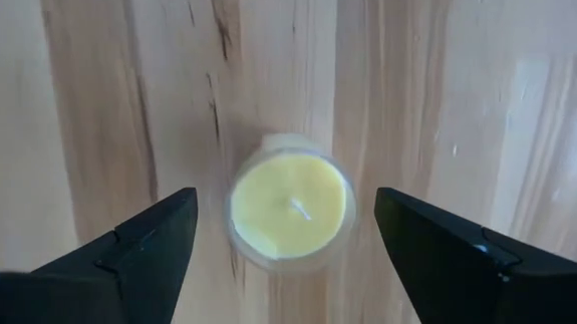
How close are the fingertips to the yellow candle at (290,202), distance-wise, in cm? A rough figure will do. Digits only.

2

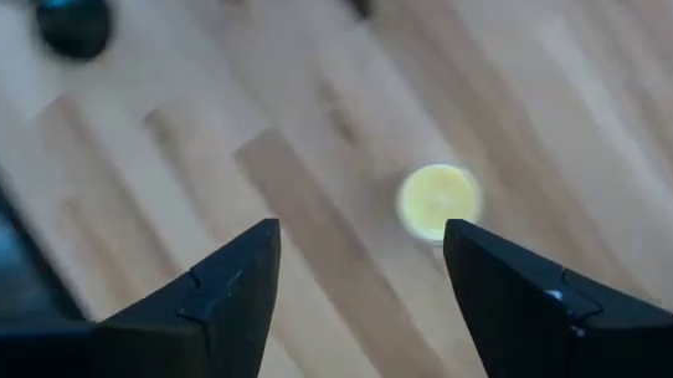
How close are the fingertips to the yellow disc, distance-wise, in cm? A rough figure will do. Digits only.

14

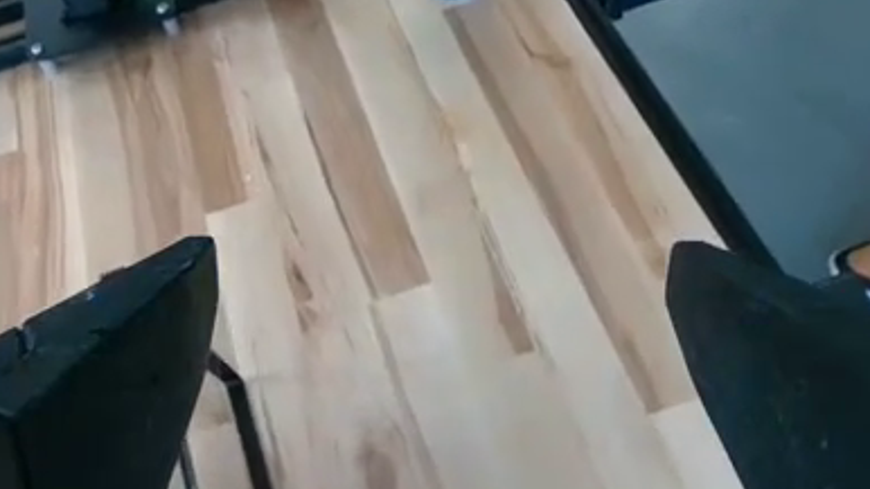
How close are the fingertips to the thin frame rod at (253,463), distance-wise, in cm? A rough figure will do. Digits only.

36

